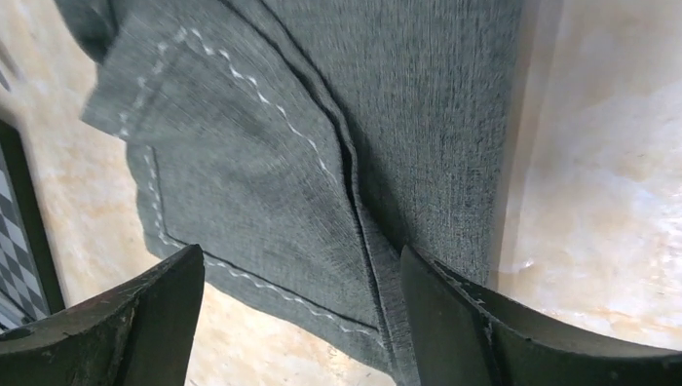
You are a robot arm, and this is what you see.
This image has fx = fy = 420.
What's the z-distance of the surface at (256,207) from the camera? about 9.5 inches
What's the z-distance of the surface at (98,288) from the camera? about 17.1 inches
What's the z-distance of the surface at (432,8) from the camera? about 6.2 inches
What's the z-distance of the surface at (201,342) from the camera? about 14.1 inches
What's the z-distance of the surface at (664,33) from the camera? about 5.1 inches
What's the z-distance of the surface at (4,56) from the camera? about 13.5 inches
